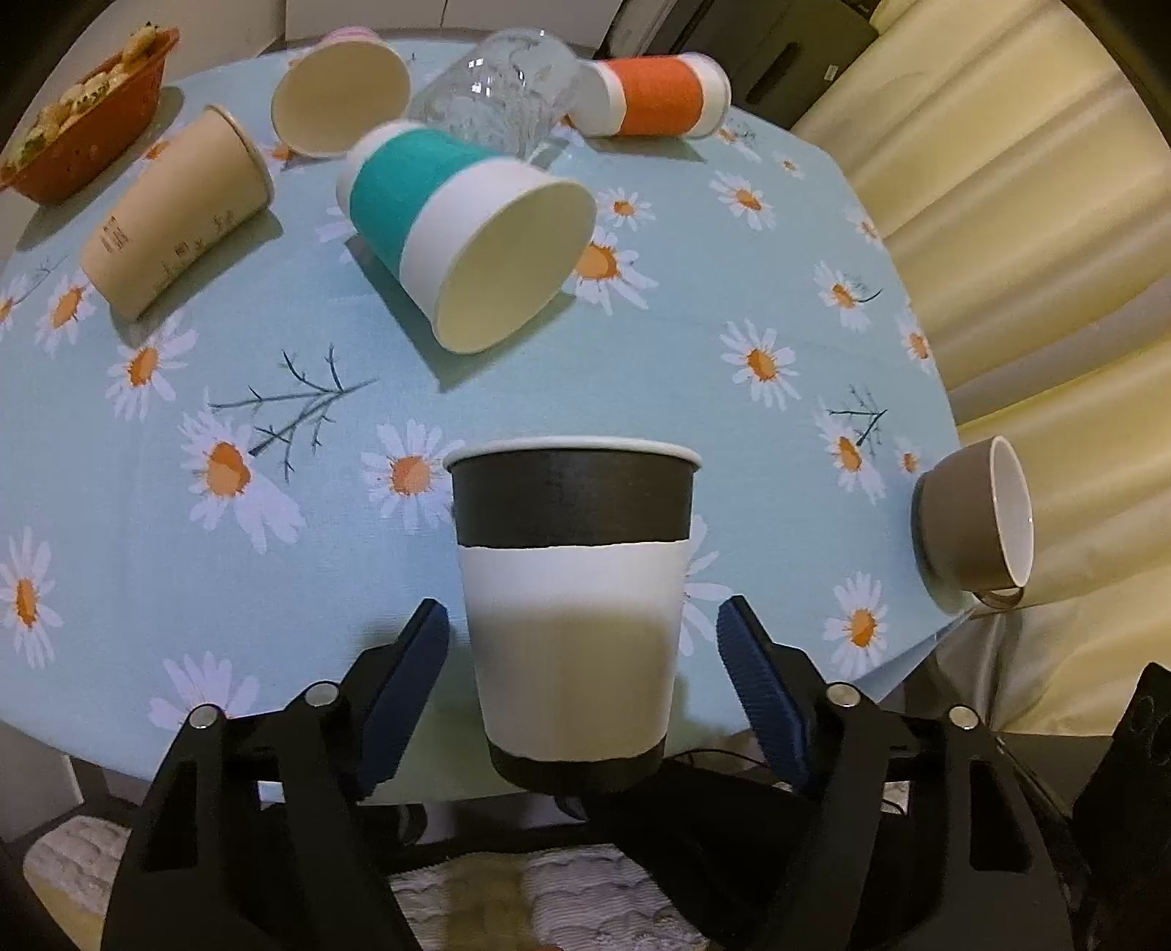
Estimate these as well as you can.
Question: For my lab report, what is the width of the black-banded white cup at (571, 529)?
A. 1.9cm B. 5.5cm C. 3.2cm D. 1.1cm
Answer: B. 5.5cm

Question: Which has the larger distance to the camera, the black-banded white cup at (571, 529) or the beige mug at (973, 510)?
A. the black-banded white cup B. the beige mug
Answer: B. the beige mug

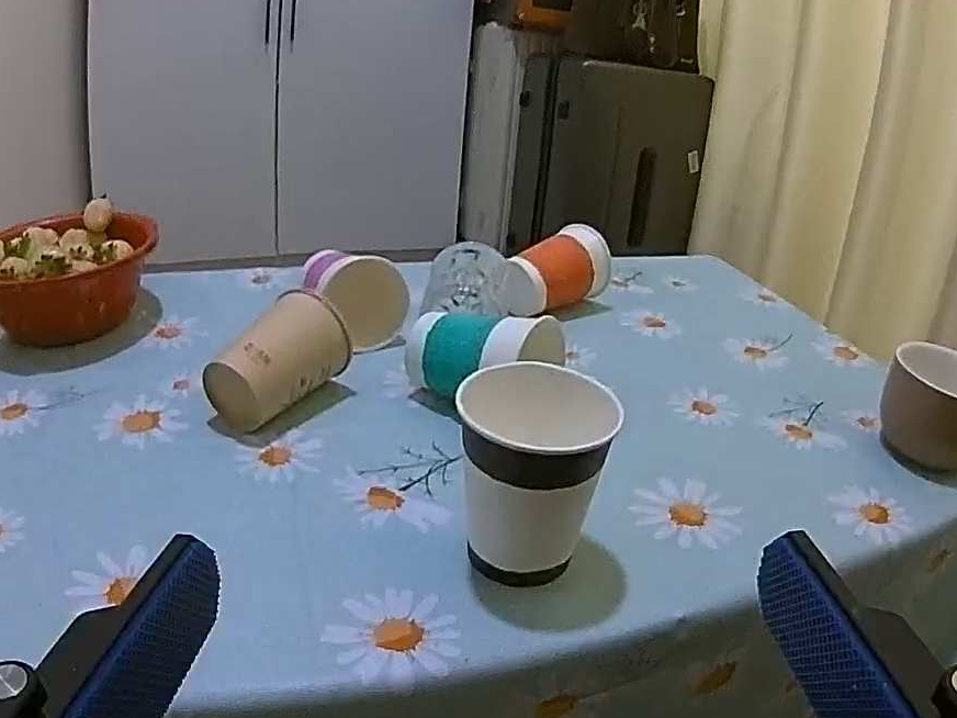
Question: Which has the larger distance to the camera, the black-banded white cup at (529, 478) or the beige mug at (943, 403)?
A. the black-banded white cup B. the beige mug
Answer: B. the beige mug

